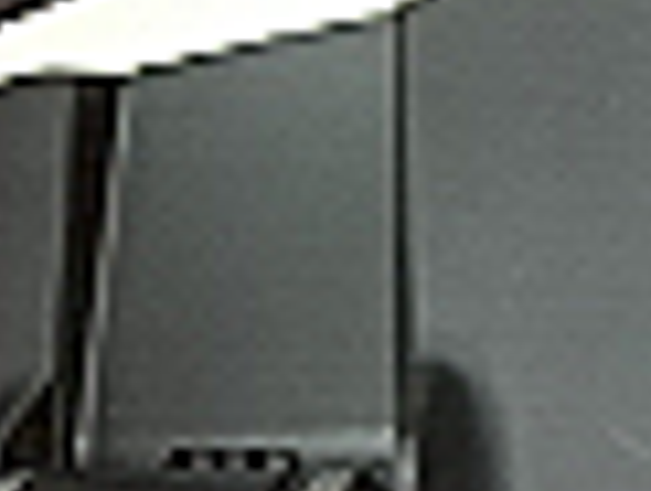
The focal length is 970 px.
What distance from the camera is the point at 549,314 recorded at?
429mm

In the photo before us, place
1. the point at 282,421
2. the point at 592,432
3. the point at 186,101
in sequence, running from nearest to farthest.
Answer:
the point at 592,432 < the point at 282,421 < the point at 186,101

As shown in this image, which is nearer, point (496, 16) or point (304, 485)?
point (304, 485)

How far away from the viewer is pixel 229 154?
533 millimetres

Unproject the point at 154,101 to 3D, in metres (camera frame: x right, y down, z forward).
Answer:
(-0.099, -0.083, 0.555)

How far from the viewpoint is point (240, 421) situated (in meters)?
0.49

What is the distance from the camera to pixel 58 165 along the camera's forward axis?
52.9 cm

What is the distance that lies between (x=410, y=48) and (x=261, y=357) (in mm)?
169

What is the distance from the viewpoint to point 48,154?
1.746ft

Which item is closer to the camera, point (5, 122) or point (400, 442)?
point (400, 442)

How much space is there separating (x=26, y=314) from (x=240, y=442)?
139 millimetres

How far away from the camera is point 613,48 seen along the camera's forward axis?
44.9 centimetres

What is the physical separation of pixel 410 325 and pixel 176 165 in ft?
0.58

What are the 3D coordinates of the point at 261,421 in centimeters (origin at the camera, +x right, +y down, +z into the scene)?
(-3.3, 9.0, 48.5)

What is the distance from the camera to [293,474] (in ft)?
1.22

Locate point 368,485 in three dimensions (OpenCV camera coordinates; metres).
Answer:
(0.016, 0.093, 0.373)

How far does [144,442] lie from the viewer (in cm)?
50.2

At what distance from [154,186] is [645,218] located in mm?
255

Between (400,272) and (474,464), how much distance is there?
9.6cm

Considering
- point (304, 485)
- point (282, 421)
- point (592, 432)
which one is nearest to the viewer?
point (304, 485)

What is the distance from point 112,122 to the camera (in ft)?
1.83

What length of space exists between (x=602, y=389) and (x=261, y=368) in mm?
165

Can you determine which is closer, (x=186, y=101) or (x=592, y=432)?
(x=592, y=432)
